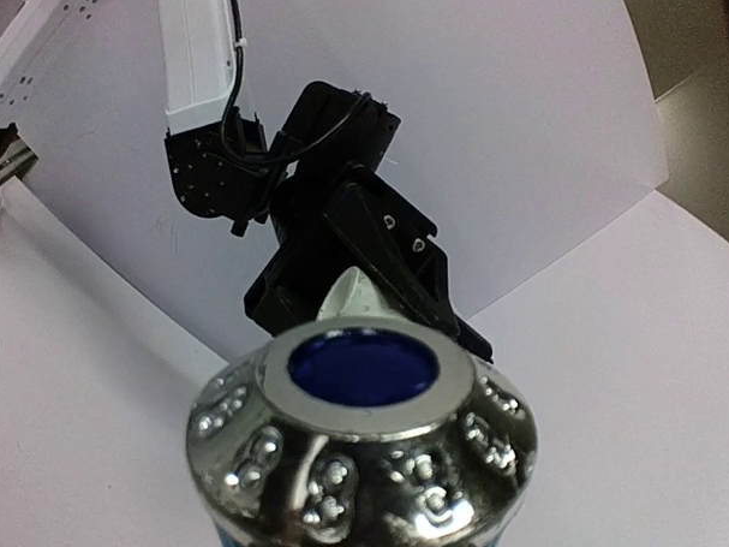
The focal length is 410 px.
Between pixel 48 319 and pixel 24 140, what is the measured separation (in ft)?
0.984

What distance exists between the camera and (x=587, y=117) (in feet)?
2.049

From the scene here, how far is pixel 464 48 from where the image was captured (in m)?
0.536

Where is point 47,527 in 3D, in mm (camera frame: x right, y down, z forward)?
(-308, 248, 267)

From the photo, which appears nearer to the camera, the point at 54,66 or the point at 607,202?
the point at 54,66

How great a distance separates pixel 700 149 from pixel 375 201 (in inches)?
46.44

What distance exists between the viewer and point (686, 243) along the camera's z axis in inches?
24.31

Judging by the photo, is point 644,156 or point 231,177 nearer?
point 231,177

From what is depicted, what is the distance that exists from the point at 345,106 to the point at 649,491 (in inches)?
23.47

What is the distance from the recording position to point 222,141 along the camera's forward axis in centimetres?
25.3

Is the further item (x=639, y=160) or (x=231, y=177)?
(x=639, y=160)

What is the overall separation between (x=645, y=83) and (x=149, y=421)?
3.279 feet

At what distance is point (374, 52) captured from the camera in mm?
521

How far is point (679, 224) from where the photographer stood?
2.137ft

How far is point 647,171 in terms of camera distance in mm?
710

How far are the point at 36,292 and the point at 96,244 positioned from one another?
17.9cm

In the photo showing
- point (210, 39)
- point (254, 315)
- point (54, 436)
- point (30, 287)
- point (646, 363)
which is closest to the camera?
point (254, 315)

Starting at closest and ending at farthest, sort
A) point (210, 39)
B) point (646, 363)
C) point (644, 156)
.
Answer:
point (210, 39), point (646, 363), point (644, 156)

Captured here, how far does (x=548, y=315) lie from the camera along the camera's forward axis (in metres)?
0.731

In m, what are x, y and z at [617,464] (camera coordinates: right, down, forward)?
(0.367, 0.272, 0.476)

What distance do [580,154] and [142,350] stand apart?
807 mm

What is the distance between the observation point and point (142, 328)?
1.915 ft

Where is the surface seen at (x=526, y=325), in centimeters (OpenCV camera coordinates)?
(30.9, 9.8, 74.5)
